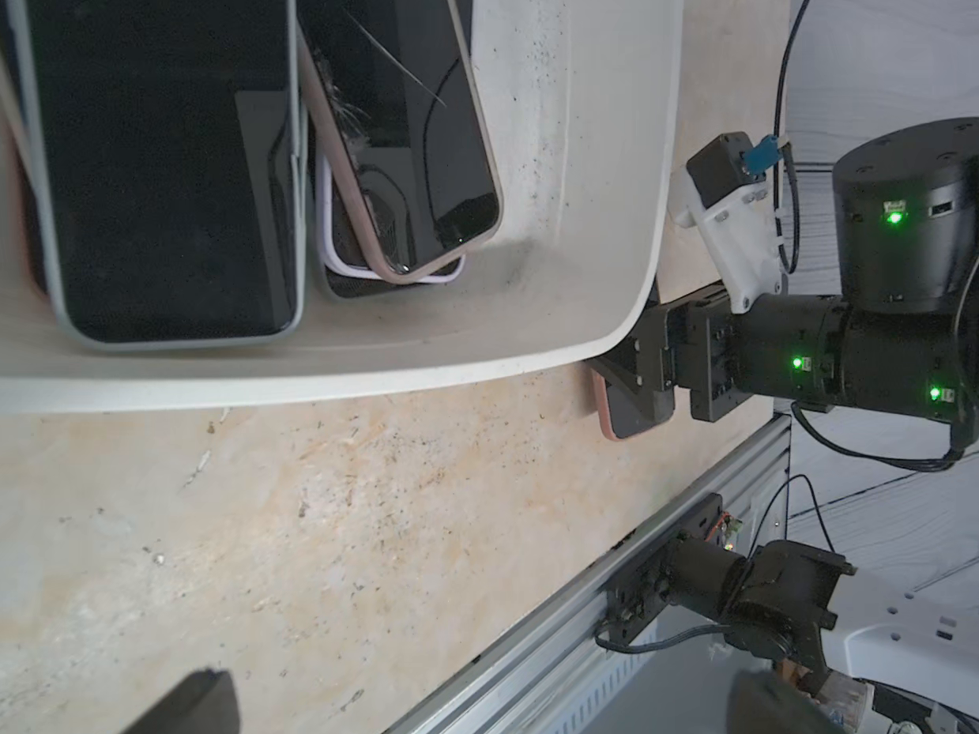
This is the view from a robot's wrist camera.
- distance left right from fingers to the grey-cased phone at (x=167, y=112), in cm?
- The left/right displacement of the grey-cased phone at (x=167, y=112) relative to the tool tip is 9.2 centimeters left.
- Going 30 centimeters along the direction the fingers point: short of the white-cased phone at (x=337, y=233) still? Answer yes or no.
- no
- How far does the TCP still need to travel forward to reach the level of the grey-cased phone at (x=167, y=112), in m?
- The approach depth from the fingertips to the grey-cased phone at (x=167, y=112) is about 0.120 meters.
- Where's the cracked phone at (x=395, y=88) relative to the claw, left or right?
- Relative to the gripper, the cracked phone at (x=395, y=88) is on the left.
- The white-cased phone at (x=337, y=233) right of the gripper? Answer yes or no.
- no
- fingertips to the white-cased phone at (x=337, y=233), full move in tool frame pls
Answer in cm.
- In the end effector's own frame, reaching the white-cased phone at (x=337, y=233) takes a move of 5.3 centimeters left, 3.9 centimeters up and 16.2 centimeters forward.
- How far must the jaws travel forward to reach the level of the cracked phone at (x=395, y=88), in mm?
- Moving straight along its axis, the tool tip reaches the level of the cracked phone at (x=395, y=88) after 183 millimeters.
